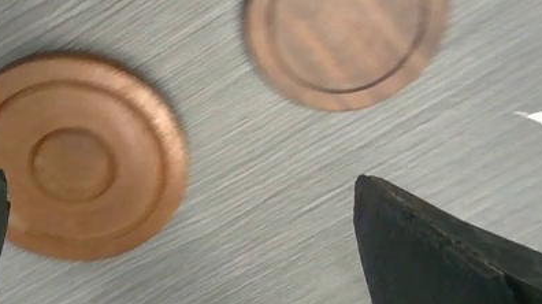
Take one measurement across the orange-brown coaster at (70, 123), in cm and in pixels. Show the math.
Physical size ≈ 10.8 cm
Edges: (7, 68), (142, 242)
Apparent size = √((142 - 7)² + (242 - 68)²) = 220 px
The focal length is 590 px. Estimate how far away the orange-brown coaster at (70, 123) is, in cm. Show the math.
Distance = focal length · physical size / apparent size = 590 · 10.8 / 220 = 29.0 cm
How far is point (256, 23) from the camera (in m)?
0.256
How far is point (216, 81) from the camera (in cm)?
27.4
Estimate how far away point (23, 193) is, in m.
0.287
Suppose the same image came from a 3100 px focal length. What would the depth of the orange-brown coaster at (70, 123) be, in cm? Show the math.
Distance = focal length · physical size / apparent size = 3100 · 10.8 / 220 = 152.2 cm
